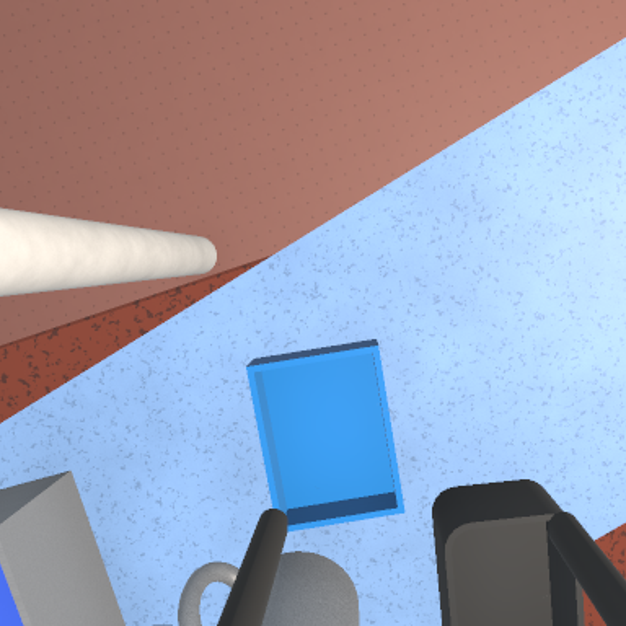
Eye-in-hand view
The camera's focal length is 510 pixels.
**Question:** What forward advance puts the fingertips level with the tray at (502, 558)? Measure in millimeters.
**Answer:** roughly 149 mm

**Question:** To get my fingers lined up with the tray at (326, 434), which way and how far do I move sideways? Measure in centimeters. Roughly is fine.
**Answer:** left: 4 cm

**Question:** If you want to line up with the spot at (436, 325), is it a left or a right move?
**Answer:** right

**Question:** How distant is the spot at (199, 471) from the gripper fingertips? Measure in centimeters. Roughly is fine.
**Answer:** roughly 19 cm

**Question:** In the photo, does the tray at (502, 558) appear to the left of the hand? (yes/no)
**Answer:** no

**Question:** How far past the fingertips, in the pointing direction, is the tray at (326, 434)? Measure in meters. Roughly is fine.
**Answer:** roughly 0.15 m

